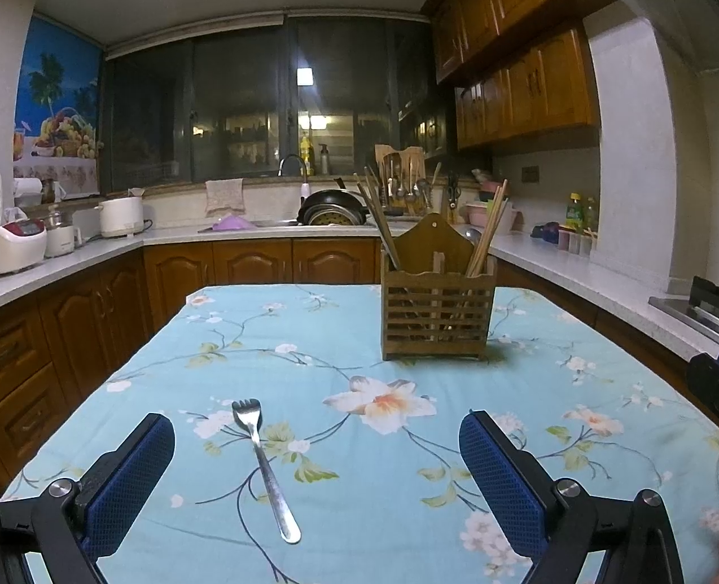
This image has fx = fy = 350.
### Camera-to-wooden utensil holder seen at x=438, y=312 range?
0.434 m

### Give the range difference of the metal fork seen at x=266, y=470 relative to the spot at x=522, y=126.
-1.032 m

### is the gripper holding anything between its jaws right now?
No, the jaws are open and not gripping anything.

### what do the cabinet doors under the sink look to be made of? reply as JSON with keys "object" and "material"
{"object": "cabinet doors", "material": "wood"}

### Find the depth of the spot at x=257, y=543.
0.177 m

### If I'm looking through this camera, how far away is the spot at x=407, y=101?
2.009 m

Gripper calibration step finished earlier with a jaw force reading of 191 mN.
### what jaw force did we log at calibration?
The logged jaw force was 191 mN.

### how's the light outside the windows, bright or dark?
Mostly dark, with some lights showing

